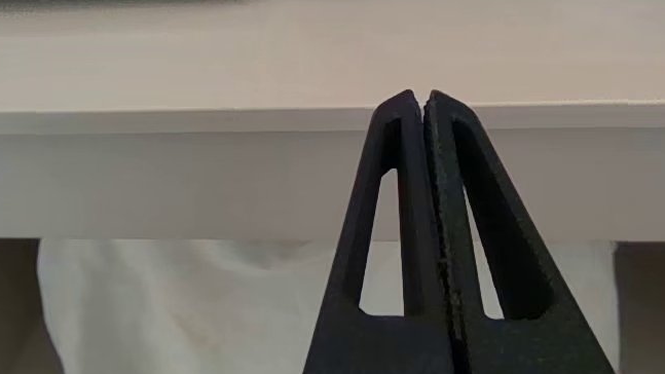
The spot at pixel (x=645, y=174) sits 32.1 cm from the camera.
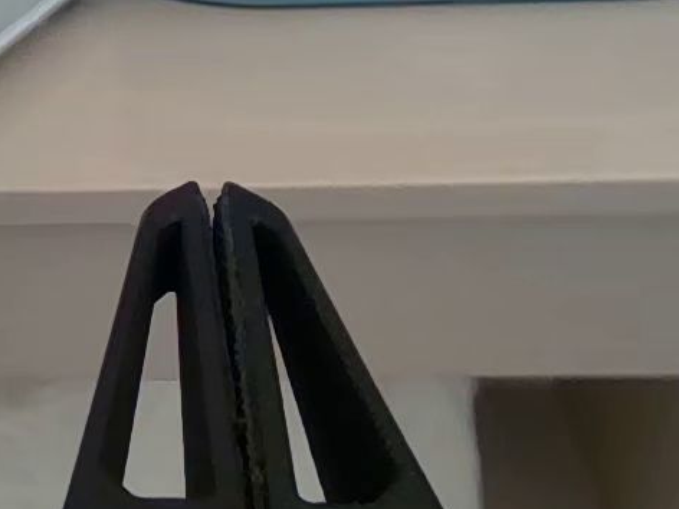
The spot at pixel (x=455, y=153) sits 33.2 cm from the camera.
